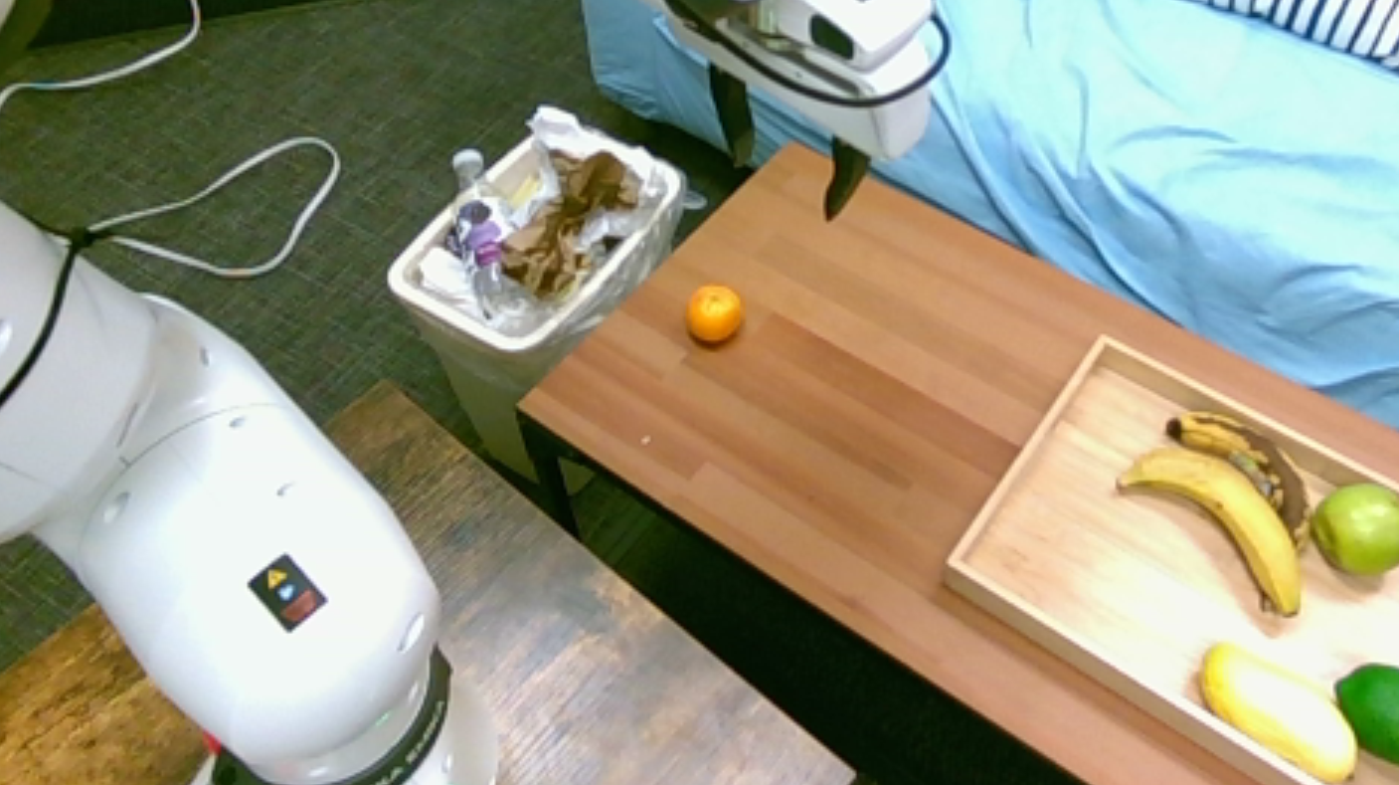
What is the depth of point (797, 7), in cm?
70.2
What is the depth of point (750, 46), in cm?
78.9
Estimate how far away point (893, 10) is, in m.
0.710
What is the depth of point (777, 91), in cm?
79.9
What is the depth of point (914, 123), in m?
0.748
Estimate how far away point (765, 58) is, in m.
0.786
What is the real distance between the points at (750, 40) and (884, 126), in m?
0.111
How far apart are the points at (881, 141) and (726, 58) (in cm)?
13.0
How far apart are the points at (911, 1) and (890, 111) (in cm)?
6.7
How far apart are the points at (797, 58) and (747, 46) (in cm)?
4.2
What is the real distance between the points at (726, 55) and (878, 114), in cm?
12.8
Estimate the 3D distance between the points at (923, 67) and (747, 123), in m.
0.178
